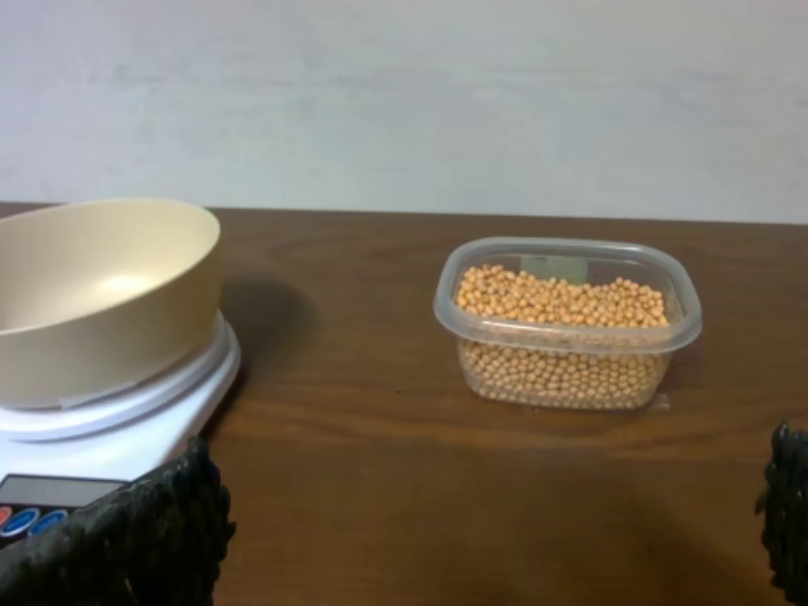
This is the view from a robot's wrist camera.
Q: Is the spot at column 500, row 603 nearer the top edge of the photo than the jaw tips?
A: no
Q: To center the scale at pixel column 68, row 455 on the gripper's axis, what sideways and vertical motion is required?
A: 8.7in to the left, 4.8in down
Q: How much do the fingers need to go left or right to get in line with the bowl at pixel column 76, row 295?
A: 11.1in to the left
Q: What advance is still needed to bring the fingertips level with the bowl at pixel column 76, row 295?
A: 10.4in
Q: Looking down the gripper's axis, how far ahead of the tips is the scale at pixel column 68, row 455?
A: 6.0in
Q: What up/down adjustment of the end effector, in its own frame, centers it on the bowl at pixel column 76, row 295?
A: 3.1in down
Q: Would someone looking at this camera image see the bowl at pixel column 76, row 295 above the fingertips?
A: yes
